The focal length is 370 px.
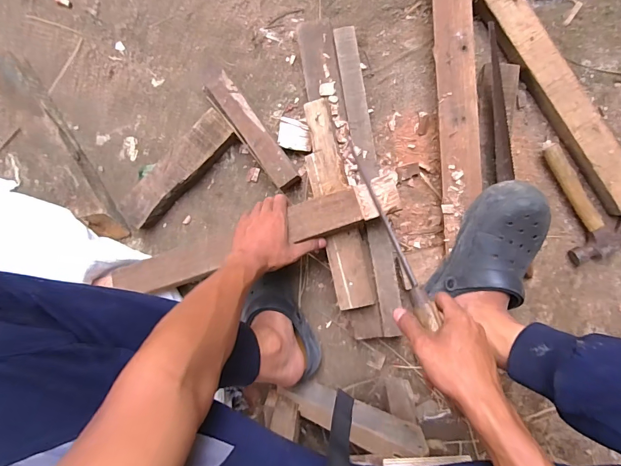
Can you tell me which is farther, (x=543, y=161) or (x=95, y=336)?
(x=543, y=161)

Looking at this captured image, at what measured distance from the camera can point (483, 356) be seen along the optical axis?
358 mm

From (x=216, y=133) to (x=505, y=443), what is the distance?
59.5cm

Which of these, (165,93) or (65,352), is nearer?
(65,352)

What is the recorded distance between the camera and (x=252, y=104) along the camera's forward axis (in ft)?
2.273

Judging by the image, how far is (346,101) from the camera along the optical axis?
623 mm

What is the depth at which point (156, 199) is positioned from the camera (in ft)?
2.240

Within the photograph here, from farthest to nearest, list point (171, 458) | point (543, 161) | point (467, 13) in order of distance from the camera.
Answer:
1. point (543, 161)
2. point (467, 13)
3. point (171, 458)

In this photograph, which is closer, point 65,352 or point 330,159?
point 65,352

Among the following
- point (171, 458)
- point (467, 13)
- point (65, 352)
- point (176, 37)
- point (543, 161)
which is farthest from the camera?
point (176, 37)

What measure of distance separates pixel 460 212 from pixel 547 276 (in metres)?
0.233

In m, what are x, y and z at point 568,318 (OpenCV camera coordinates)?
(0.478, 0.156, 0.671)

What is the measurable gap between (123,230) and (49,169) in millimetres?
176

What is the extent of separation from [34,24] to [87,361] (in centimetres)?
74.5

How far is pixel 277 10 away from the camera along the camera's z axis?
0.673 m

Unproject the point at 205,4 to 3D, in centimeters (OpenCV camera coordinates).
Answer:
(-19.4, -42.8, 68.5)

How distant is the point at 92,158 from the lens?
738mm

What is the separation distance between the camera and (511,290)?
1.676 ft

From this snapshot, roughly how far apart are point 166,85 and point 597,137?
770mm

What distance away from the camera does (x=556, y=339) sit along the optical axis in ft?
1.435

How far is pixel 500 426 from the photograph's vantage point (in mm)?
320

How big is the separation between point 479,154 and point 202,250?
48.3 cm

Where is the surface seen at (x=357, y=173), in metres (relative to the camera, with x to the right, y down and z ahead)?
(0.082, -0.103, 0.632)
